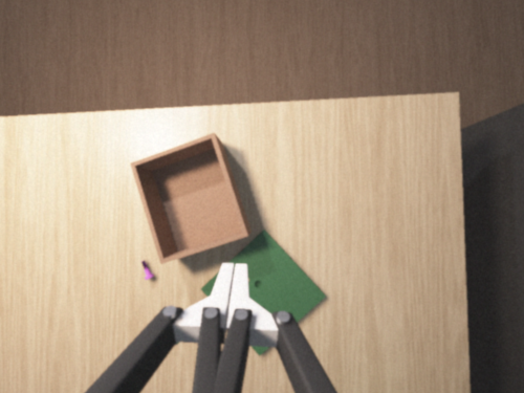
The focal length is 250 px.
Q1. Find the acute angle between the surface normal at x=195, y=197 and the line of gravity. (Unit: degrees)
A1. 0

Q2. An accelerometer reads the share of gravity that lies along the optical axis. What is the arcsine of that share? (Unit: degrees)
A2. 86

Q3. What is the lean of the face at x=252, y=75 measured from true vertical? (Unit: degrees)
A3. 90

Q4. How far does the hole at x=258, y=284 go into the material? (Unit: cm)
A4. 0.7

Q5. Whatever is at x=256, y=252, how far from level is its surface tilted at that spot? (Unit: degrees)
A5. 0

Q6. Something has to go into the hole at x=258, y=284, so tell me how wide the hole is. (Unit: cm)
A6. 1.3

